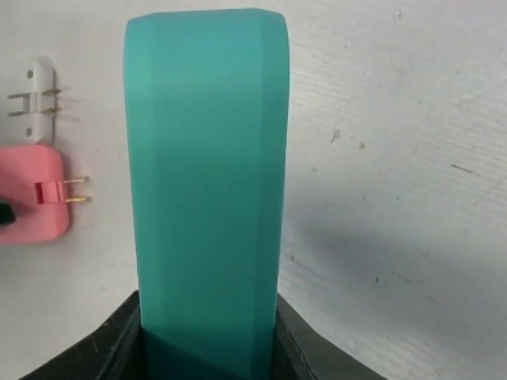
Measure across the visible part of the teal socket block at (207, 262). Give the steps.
Real size ≈ 2.9 cm
Opposite edges: (137, 262), (278, 262)
Size in pixels = 278 − 137 = 141 px
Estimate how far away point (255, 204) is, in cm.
9.9
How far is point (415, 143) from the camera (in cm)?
24.3
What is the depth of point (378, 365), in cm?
25.4
